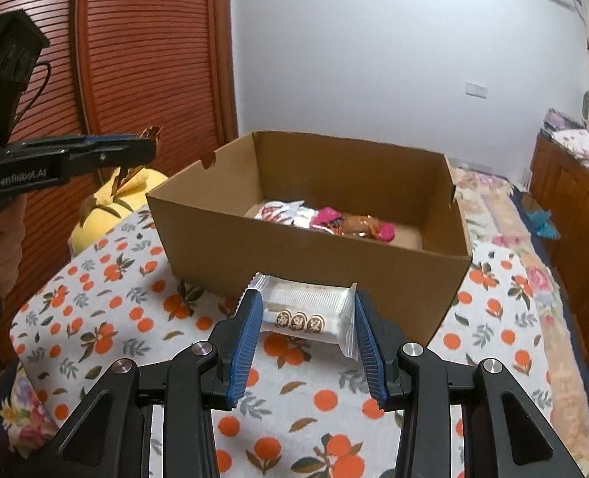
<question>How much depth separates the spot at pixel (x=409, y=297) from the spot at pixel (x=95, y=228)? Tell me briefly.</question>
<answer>My estimate is 33.4 centimeters.</answer>
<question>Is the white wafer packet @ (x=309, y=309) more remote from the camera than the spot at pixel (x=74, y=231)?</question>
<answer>Nope.</answer>
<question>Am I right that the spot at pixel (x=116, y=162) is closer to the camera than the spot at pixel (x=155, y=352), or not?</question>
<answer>Yep.</answer>
